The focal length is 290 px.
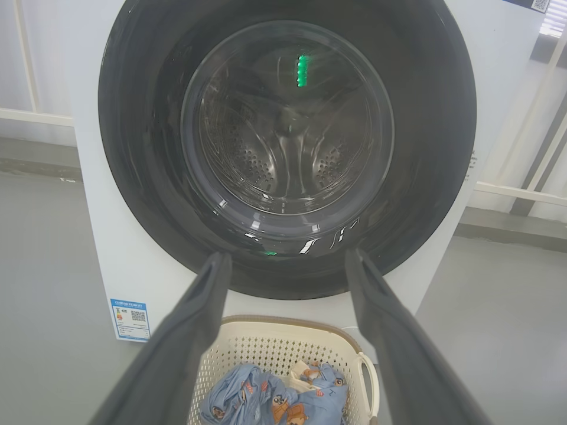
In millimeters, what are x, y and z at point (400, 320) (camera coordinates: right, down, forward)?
(29, 27, 70)

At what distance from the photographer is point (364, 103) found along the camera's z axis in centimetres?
40.3

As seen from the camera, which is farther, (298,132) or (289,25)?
(298,132)

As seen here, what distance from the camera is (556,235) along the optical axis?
133.3 cm

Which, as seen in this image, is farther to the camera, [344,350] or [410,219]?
[344,350]

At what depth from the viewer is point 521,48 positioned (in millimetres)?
356

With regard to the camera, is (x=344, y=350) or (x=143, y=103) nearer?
(x=143, y=103)

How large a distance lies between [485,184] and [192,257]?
1.474 meters

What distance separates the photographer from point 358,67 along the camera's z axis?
37.1cm

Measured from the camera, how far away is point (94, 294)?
2.452 ft

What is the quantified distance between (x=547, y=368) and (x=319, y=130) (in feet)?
2.858

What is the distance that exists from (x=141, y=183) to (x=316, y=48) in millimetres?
305

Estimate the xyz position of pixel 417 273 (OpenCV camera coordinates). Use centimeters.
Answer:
(24.6, 11.1, 51.2)

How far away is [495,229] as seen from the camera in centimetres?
132.3

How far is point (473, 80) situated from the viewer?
0.333m

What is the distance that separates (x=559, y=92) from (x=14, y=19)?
2.319 meters

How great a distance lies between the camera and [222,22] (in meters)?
0.352
